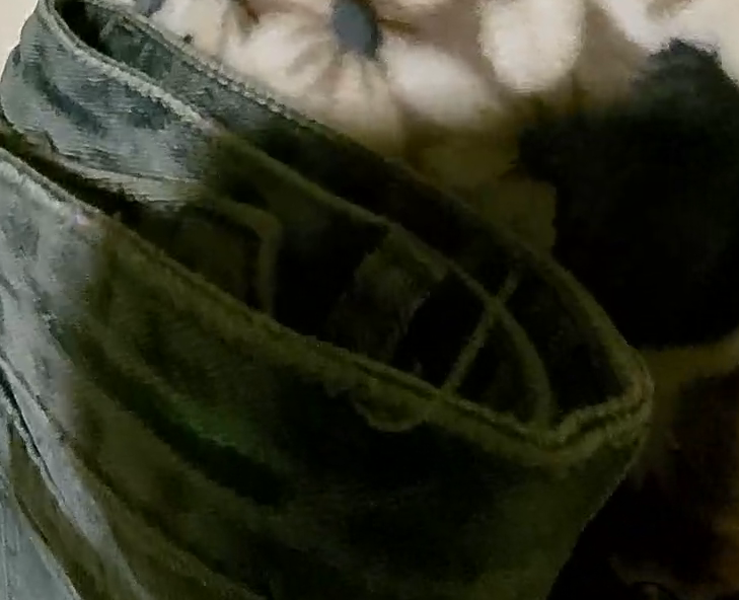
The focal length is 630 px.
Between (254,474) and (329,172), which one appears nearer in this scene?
(254,474)

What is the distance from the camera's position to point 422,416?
6.9 cm

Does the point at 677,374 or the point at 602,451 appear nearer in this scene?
the point at 602,451

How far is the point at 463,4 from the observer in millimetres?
101

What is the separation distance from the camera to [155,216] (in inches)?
4.16

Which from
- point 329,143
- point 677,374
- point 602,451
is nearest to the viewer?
point 602,451

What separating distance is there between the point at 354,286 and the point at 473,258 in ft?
0.07

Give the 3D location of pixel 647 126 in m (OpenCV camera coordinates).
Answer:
(0.045, -0.026, 0.089)

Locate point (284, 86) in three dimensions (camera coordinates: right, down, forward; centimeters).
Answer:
(-1.6, -4.3, 12.0)

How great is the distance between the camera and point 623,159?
0.09 meters

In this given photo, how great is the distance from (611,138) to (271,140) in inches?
2.50

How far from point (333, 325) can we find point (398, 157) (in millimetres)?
32

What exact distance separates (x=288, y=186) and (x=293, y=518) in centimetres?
5.8

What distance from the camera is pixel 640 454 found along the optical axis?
96 millimetres

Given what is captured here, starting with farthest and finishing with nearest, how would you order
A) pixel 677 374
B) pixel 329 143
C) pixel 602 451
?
pixel 329 143, pixel 677 374, pixel 602 451

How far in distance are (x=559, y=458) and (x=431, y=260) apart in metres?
0.04

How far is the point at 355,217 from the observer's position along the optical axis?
0.11 m

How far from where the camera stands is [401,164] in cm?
11.0

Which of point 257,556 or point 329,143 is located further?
point 329,143

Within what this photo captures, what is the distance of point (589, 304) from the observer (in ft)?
0.30

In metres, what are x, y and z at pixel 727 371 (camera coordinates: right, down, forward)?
(0.059, 0.011, 0.088)

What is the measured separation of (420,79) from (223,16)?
49 mm

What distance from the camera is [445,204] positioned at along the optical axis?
10.6 centimetres
